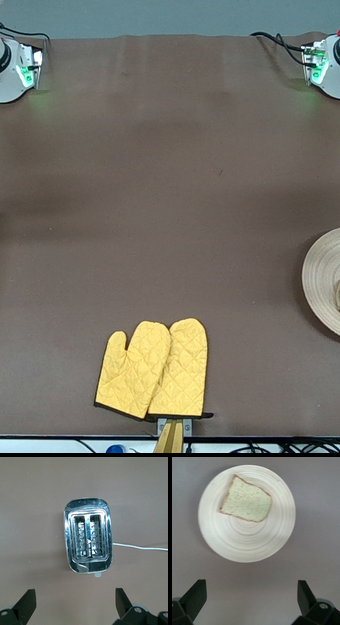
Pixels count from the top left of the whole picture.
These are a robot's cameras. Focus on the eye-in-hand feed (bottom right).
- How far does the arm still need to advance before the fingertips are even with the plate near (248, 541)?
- Close to 35.7 centimeters.
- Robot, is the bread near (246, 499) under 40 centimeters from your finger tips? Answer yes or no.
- Yes.
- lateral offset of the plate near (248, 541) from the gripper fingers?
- Close to 3.5 centimeters left.
